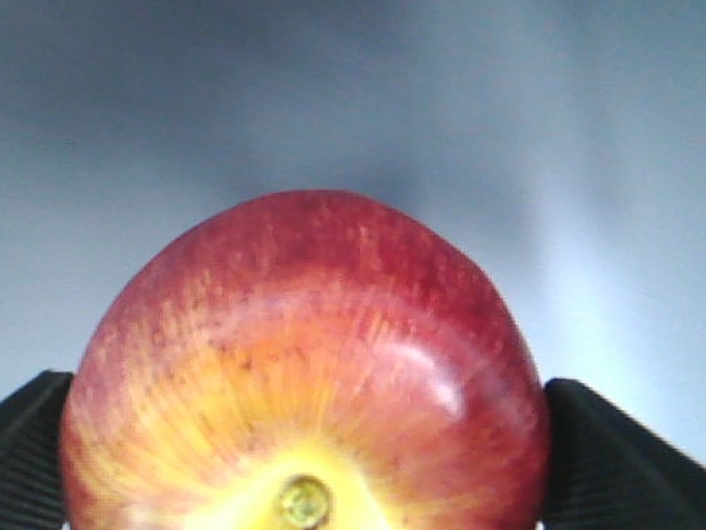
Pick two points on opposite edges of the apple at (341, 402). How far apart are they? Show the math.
Real size ≈ 6.7 cm
Edges: (67, 402), (543, 402)
Size in the image = 543 − 67 = 476 px
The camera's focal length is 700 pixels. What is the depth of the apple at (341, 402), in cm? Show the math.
Distance from the camera = focal length × real size / size in the image = 700 × 6.7 / 476 = 9.9 cm
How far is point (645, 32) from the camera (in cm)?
22.0
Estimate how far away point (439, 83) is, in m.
0.237
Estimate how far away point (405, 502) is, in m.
0.093
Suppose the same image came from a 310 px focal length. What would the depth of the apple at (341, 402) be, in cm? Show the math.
Distance from the camera = focal length × real size / size in the image = 310 × 6.7 / 476 = 4.4 cm
